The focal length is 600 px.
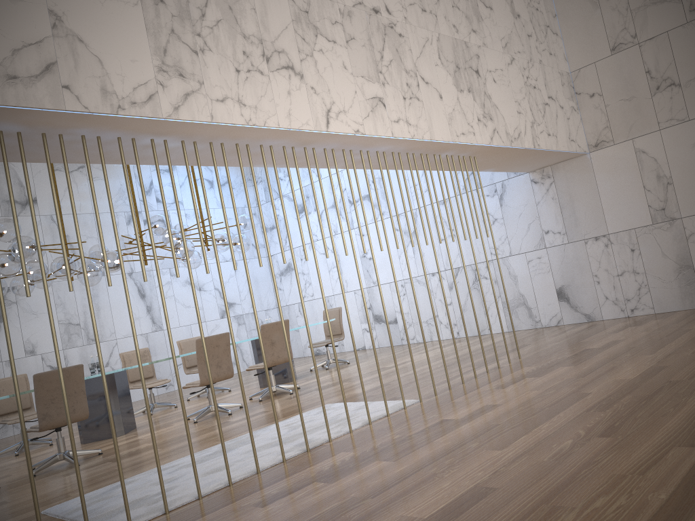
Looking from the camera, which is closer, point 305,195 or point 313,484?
point 313,484

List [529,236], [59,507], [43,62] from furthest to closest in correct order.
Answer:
1. [529,236]
2. [59,507]
3. [43,62]

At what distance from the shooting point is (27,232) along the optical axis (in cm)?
1083

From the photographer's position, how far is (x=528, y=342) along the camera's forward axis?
8.29 meters

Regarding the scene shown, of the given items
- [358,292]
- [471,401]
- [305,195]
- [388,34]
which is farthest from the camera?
[305,195]

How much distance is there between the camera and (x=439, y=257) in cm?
1105

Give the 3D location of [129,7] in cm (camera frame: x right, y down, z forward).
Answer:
(-143, -166, 395)

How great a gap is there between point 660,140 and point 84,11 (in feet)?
24.6

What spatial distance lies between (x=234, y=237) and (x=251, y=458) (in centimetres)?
473

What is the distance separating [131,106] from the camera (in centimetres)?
383

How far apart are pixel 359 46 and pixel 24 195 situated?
8.04 m

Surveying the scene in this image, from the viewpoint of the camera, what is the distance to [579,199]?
917 centimetres

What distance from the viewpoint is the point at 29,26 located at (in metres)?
3.47

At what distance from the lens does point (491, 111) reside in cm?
713

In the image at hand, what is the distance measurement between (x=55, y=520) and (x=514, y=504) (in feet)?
10.4

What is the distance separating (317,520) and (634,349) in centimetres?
430

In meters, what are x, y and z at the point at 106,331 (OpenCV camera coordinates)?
(-4.60, 1.35, 11.48)

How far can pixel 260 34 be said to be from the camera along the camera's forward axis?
15.6 ft

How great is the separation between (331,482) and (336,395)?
3.42m

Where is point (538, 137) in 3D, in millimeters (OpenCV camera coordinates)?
(2501, -1613, 7879)

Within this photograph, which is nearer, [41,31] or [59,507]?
[41,31]

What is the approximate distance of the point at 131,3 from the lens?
3.97 meters

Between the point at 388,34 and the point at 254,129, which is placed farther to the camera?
the point at 388,34
